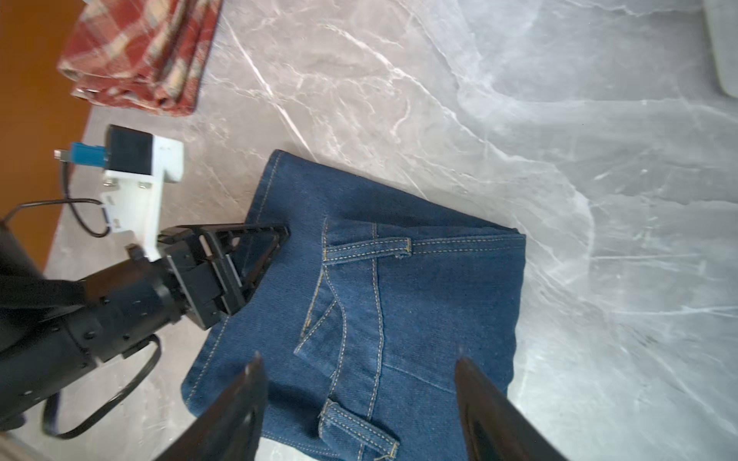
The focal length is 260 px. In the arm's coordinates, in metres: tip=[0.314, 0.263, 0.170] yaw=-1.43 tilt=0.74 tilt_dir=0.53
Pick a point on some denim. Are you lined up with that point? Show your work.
Denim: at (419, 299)
Where the gripper would land, going straight down: (409, 319)
Offset right in the image ~ 0.009 m
Offset up in the image ~ 0.016 m
Image right, in the arm's axes = (cos(yaw), sin(yaw)) = (cos(-1.43), sin(-1.43)) = (0.140, -0.990)
Image up, in the arm's axes = (-sin(yaw), cos(yaw)) = (0.990, 0.140)
Move = offset right * image right + offset up * image up = 0.009 * (0.140, -0.990) + 0.016 * (0.990, 0.140) = (0.017, -0.007) m
New position = tip + move = (0.314, 0.263) + (0.017, -0.007) = (0.331, 0.256) m
Length of the move = sqrt(0.017**2 + (-0.007)**2) = 0.018 m
Lined up (within 0.02 m)? 0.018 < 0.02, so yes
